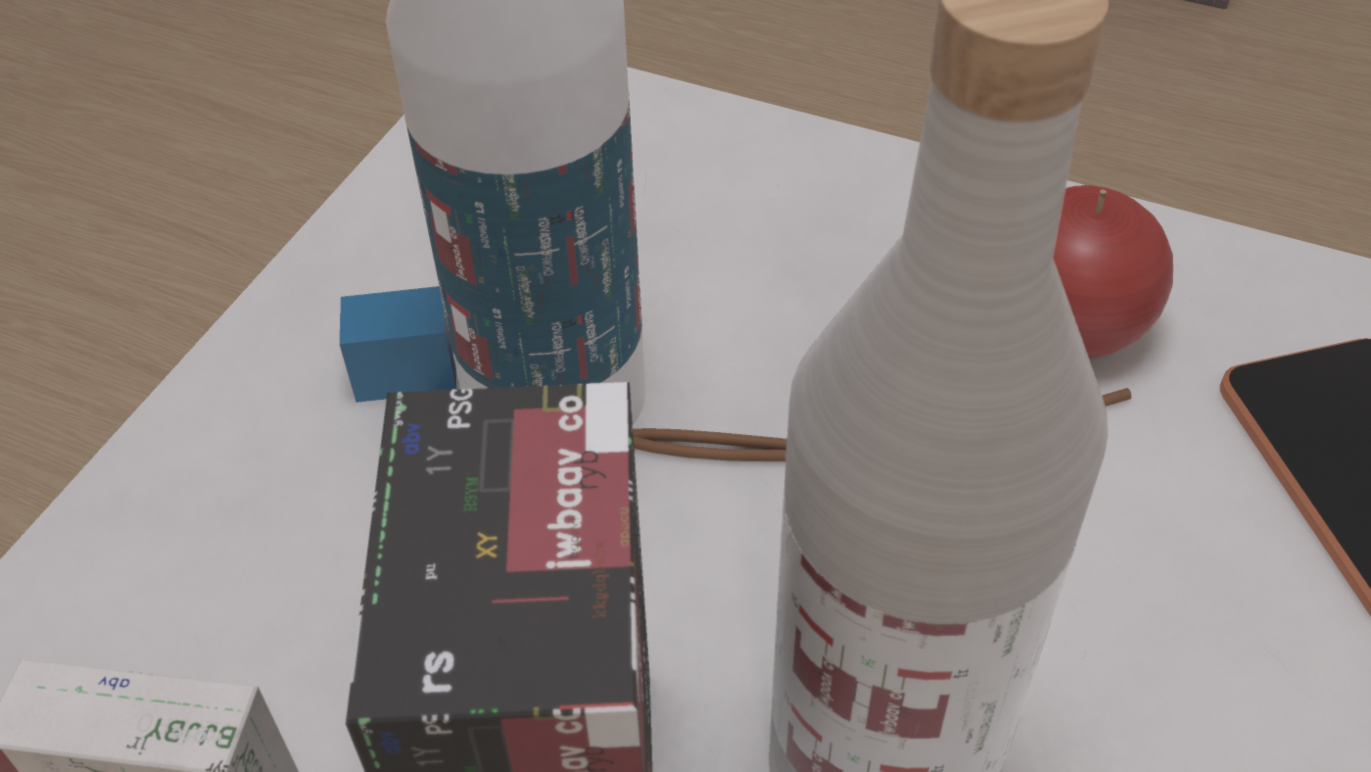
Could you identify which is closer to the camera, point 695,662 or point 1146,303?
point 695,662

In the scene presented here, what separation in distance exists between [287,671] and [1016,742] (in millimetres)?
257

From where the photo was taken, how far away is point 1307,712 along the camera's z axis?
0.49m

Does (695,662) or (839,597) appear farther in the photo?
(695,662)

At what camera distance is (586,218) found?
0.48 meters

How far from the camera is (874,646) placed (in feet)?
1.19

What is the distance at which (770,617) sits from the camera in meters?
0.52

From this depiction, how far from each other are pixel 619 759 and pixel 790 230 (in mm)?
362

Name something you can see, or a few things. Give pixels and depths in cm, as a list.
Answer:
- box (503,587): 34.7 cm

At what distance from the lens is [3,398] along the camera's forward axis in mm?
1447

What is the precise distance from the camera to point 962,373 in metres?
0.30

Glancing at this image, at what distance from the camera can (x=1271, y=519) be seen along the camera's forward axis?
54.9cm

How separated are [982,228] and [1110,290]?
29.7 cm

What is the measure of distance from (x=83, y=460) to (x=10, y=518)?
8.5cm

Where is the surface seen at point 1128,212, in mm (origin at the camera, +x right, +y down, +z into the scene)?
(176, -69, 570)

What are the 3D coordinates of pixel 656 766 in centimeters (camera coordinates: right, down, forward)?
(-1.0, 12.9, 48.6)

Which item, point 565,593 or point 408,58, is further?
point 408,58

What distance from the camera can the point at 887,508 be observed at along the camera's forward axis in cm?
32.2
